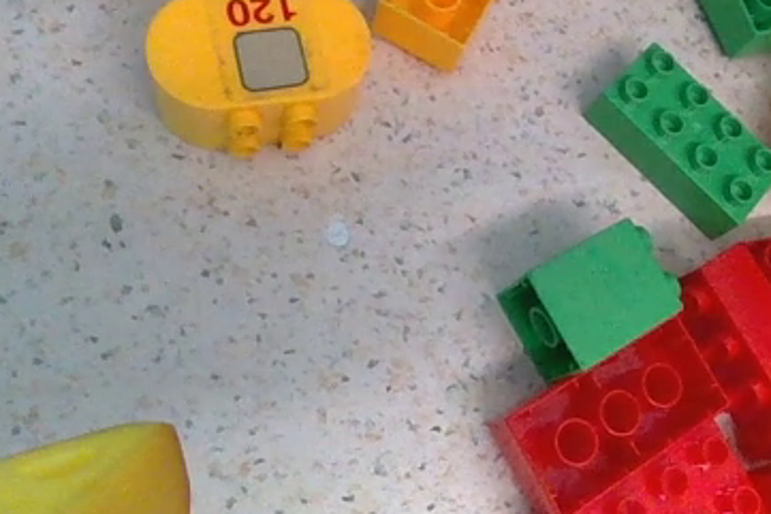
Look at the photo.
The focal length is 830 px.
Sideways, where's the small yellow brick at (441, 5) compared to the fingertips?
The sideways correction needed to align the end effector with the small yellow brick at (441, 5) is 21 mm left.
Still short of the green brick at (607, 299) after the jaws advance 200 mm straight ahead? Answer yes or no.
no
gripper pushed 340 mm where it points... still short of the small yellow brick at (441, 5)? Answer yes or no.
no
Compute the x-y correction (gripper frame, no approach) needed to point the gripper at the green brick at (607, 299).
To line the gripper up with the green brick at (607, 299) in its own frame, it should move 30 mm right and 69 mm down.
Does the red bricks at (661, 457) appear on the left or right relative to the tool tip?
For alignment with the red bricks at (661, 457), the direction of travel is right.
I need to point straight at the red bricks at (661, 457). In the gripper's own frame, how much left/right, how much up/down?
To center the red bricks at (661, 457) on the tool axis, the gripper moves 46 mm right and 109 mm down.
